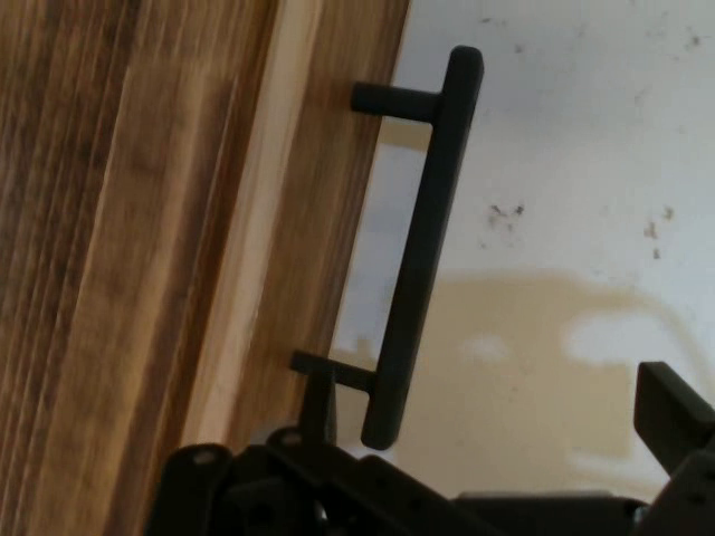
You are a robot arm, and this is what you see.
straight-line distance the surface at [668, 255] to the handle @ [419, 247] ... 5.0 in
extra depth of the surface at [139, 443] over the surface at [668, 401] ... 4.2 in
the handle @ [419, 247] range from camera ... 11.8 in
